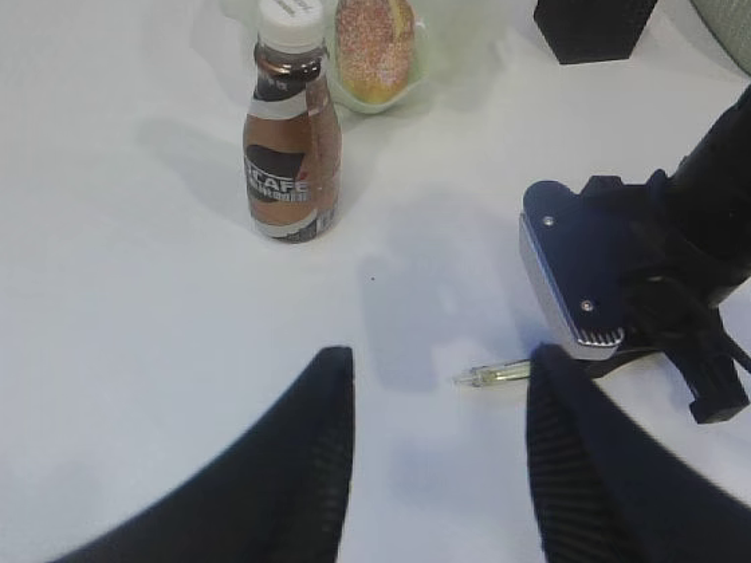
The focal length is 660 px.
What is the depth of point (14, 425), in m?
0.343
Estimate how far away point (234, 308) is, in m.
0.400
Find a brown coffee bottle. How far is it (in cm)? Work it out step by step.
Position in the image: (293, 148)
Opposite edges: (247, 115), (335, 115)
Apparent size = 335 - 247 = 88 px
Actual size ≈ 4.8 cm
Depth = focal length · actual size / apparent size = 660 · 4.8 / 88 = 36.0 cm
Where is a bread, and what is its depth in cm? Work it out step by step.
Position in the image: (373, 19)
Opposite edges: (337, 44), (413, 44)
Apparent size = 413 - 337 = 76 px
Actual size ≈ 5.8 cm
Depth = focal length · actual size / apparent size = 660 · 5.8 / 76 = 50.4 cm
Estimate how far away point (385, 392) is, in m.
0.383
